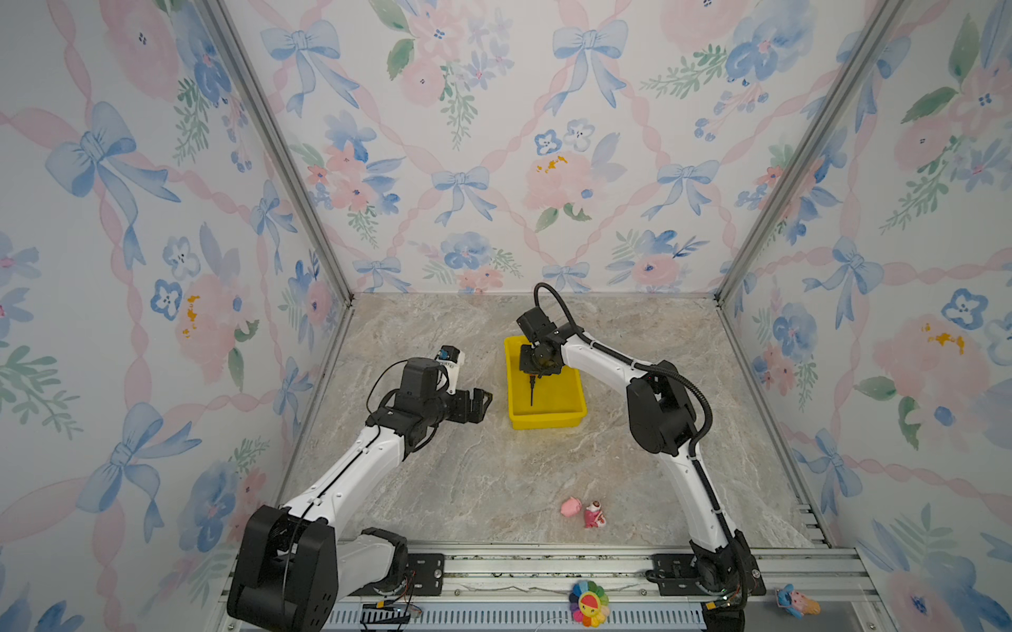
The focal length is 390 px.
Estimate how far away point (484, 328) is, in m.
1.148
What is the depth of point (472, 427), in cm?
95.1
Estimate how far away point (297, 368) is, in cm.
100.1
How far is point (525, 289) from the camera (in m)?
1.249
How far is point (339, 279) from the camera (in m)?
1.182
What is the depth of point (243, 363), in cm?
78.4
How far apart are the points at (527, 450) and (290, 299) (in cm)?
68.4
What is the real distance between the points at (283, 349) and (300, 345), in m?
0.090
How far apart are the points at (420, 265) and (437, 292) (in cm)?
10.3
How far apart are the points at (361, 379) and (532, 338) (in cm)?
48.7
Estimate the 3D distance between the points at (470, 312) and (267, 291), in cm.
52.1
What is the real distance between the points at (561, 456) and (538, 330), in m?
0.305
